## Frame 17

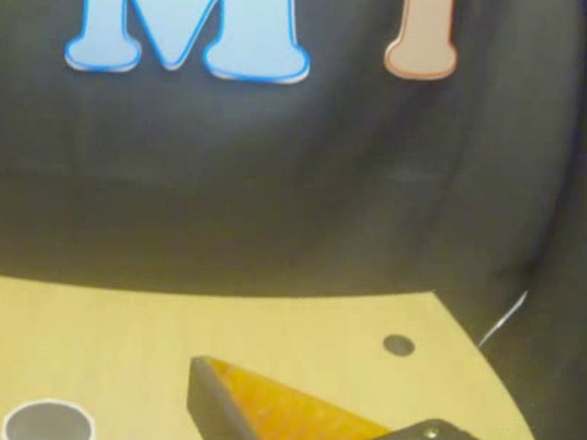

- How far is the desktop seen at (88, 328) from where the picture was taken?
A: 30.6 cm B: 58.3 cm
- B
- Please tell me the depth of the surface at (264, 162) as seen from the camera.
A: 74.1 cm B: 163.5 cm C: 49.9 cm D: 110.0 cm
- A
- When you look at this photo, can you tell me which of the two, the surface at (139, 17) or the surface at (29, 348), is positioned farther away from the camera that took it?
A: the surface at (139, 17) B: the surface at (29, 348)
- A
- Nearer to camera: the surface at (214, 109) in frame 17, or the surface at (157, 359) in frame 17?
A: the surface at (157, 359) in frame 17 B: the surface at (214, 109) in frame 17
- A
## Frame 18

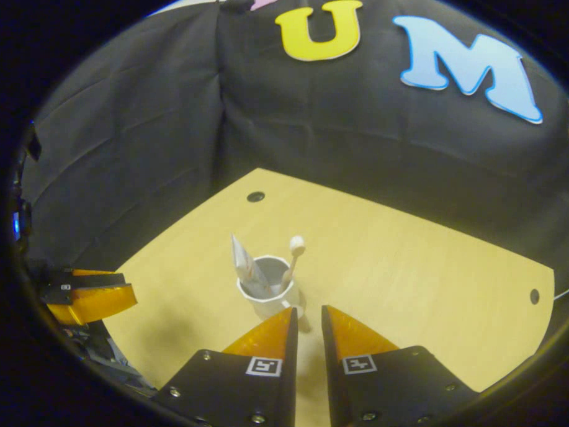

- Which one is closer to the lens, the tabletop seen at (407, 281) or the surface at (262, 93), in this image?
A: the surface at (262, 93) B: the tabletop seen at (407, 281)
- B
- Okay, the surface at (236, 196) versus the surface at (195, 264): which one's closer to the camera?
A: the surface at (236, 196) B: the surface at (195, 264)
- B
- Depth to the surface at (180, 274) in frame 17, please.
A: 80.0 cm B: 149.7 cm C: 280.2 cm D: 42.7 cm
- A
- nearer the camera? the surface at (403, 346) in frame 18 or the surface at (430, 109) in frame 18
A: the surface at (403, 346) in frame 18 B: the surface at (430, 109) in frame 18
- A
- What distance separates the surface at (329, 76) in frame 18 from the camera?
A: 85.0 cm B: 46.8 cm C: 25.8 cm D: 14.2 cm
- B
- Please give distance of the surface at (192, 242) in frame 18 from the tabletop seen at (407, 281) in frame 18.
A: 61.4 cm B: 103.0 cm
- A
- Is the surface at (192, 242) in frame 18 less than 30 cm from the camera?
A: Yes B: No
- B
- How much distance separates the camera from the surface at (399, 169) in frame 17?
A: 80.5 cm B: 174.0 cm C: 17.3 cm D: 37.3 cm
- A
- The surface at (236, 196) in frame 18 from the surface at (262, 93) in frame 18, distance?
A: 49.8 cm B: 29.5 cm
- A
